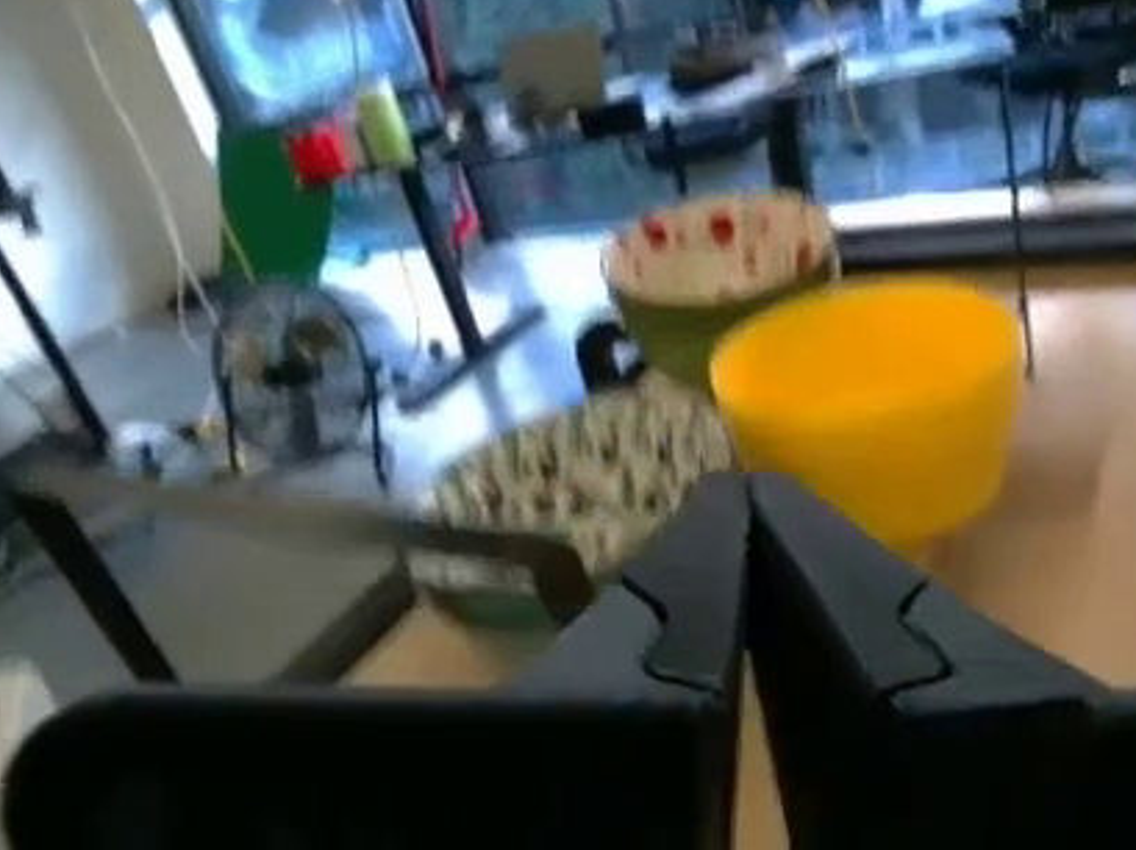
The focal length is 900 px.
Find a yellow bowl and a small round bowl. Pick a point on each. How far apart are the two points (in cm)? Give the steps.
Yellow bowl: at (870, 373), depth ~ 38.2 cm
Small round bowl: at (720, 254), depth ~ 50.8 cm
Gap in the image plane ~ 8.5 cm
Depth gap = 50.8 - 38.2 = 12.6 cm
Straight-line distance = sqrt(gap in the image plane**2 + depth gap**2) = sqrt(8.5**2 + 12.6**2) = 15.2 cm
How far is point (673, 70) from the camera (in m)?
2.342
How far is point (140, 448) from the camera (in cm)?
318.8
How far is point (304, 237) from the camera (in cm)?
393.3
